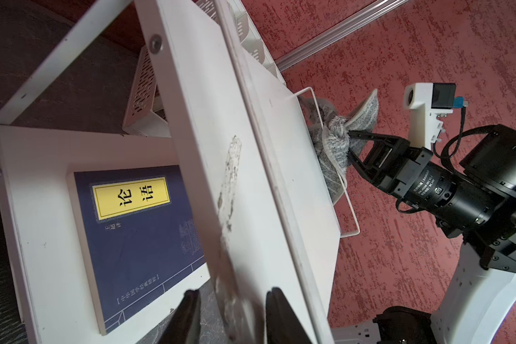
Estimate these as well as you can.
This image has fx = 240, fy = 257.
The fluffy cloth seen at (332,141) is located 279 millimetres from the end effector's fingertips.
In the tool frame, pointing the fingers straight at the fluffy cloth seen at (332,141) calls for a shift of 136 millimetres to the right and 29 millimetres down.
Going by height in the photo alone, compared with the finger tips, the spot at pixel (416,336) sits lower.
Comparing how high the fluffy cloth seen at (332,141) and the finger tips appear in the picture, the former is higher.
